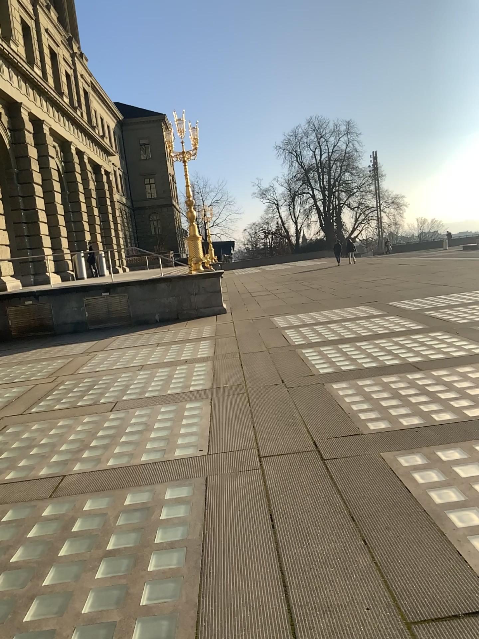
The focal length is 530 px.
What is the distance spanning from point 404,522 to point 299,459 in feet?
3.54

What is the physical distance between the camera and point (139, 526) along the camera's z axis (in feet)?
10.3

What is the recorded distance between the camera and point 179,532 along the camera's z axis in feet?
9.92

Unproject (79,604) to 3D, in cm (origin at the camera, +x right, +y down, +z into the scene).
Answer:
(-74, 136, 247)

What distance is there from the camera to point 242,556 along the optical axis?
268 centimetres

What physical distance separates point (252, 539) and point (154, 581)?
0.55 meters

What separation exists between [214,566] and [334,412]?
2.33 meters

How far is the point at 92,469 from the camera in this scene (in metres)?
4.02

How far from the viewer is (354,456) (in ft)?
12.2

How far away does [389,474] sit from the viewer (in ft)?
11.1

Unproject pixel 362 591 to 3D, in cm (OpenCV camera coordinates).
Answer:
(54, 122, 232)

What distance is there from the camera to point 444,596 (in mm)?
2205

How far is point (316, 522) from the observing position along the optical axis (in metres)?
2.94

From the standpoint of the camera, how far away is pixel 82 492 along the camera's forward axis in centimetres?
362

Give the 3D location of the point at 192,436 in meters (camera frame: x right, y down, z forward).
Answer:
(-0.40, 1.06, 4.53)
